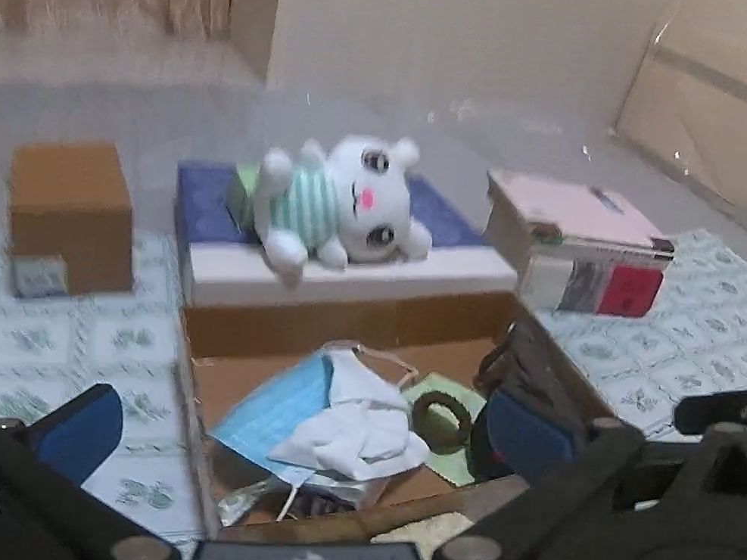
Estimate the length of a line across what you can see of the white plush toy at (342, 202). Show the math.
Physical size ≈ 15.5 cm
Opposite edges: (253, 216), (408, 193)
Apparent size = √((408 - 253)² + (216 - 193)²) = 157 px
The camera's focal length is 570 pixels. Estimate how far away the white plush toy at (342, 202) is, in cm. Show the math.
Depth = focal length × physical size / apparent size = 570 × 15.5 / 157 = 56.3 cm
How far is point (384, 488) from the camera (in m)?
0.402
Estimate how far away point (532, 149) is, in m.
1.243
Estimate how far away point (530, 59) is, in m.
1.494
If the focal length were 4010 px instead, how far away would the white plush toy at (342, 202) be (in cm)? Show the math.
Depth = focal length × physical size / apparent size = 4010 × 15.5 / 157 = 395.9 cm
